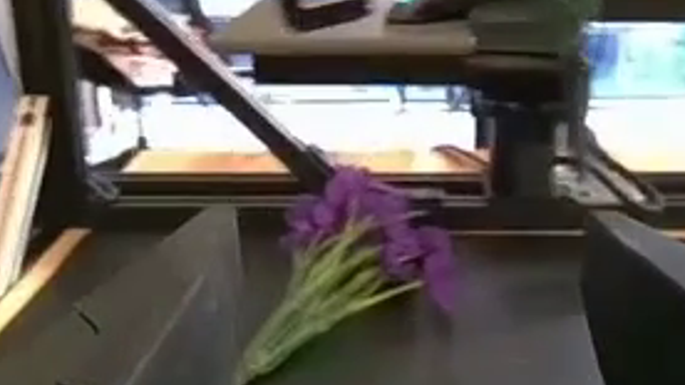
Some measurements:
Which object has the greater depth, the surface at 408,194 or the surface at 1,130?
a) the surface at 1,130
b) the surface at 408,194
a
Between the surface at 58,269 and the surface at 160,157, which is further from where the shot was taken?
a) the surface at 160,157
b) the surface at 58,269
a
Give me the depth of the surface at 26,135.
a) 60.2 cm
b) 29.0 cm
a
